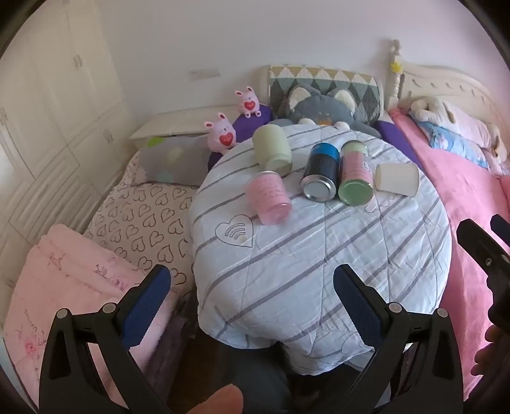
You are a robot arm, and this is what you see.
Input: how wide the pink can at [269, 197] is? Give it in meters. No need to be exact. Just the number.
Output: 0.06
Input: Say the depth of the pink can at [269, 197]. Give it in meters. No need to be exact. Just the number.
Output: 0.29
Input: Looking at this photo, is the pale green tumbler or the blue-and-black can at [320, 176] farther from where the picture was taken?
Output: pale green tumbler
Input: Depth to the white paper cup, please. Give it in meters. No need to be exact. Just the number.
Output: 0.30
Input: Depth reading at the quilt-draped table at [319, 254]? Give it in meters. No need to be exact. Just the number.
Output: 0.27
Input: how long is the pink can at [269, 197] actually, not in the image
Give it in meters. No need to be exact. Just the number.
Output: 0.09
